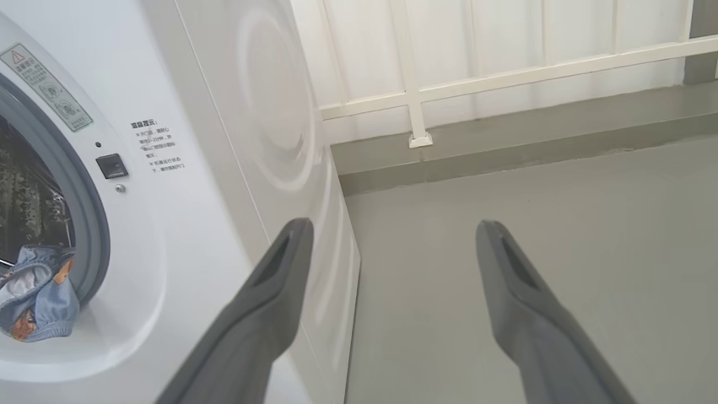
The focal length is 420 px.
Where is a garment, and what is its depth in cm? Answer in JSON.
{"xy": [35, 313], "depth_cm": 43.3}
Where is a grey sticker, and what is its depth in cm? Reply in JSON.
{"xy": [17, 56], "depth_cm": 33.6}
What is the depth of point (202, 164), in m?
0.358
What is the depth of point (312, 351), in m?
0.532
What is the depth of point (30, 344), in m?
0.498
